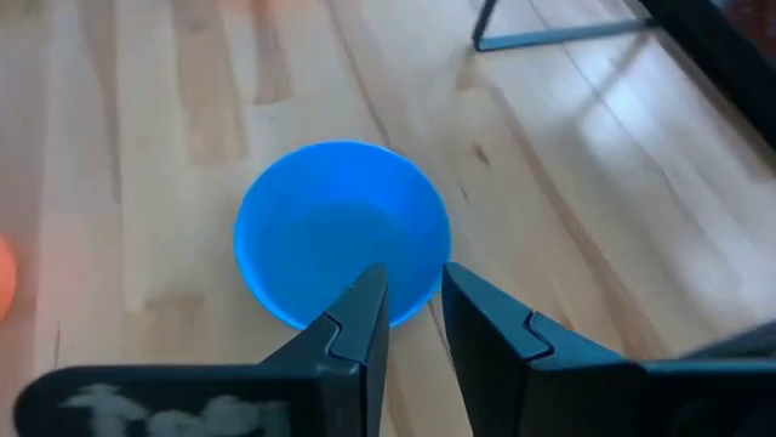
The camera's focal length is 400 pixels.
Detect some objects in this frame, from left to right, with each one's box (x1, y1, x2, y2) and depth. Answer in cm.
- blue bowl: [234, 141, 451, 329]; 27.0 cm
- black metal frame: [472, 0, 655, 52]; 37.2 cm
- black metal frame: [639, 0, 776, 149]; 37.9 cm

